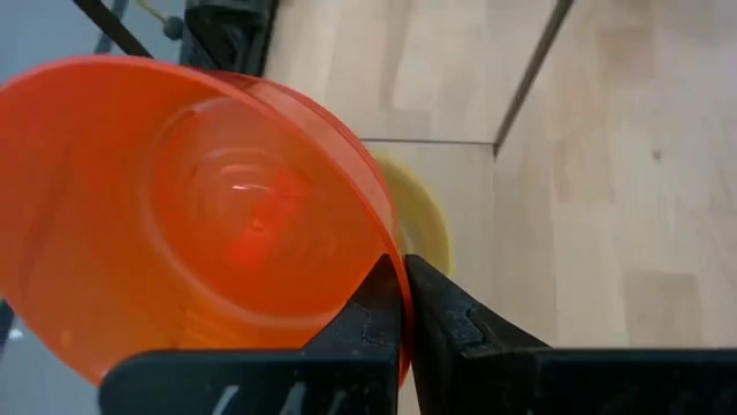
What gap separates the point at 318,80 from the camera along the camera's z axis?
1.089 feet

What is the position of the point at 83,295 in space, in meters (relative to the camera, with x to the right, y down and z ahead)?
(-0.096, 0.028, 0.123)

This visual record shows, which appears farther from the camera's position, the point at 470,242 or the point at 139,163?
the point at 470,242

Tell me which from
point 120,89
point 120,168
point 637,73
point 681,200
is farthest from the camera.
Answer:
point 637,73

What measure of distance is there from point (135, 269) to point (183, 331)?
2.8cm

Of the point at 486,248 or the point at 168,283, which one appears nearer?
the point at 168,283

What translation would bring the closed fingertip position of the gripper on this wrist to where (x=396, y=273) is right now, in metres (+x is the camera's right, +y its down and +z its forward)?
(-0.004, -0.004, -0.021)

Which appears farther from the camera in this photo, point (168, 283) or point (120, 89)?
point (168, 283)

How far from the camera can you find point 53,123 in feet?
0.326

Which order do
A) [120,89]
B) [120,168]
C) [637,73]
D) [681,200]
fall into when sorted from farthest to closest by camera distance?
[637,73], [681,200], [120,168], [120,89]

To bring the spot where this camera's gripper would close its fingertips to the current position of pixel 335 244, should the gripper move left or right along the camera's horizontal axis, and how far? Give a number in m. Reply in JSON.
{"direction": "left", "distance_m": 0.022}

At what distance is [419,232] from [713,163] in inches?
9.28

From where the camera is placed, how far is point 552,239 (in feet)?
0.895

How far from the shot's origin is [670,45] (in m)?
0.310

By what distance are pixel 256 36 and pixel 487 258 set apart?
0.925ft

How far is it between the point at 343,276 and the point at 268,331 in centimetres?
3.8

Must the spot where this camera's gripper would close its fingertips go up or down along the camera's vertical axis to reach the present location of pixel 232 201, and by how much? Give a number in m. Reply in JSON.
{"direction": "up", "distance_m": 0.023}

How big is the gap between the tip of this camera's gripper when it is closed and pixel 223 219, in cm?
6.8

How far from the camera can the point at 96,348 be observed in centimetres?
12.3

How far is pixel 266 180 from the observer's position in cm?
12.4

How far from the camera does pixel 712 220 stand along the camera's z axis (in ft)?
0.871

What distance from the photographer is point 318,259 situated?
13.3cm

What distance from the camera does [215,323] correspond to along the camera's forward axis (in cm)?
14.1

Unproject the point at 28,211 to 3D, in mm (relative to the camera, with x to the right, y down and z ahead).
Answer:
(-101, 0, 108)

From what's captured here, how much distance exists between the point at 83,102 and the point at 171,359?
0.323ft

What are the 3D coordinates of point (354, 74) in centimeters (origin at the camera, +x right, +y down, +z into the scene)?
(-1.5, -12.1, 33.0)

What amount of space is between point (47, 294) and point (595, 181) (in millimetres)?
323
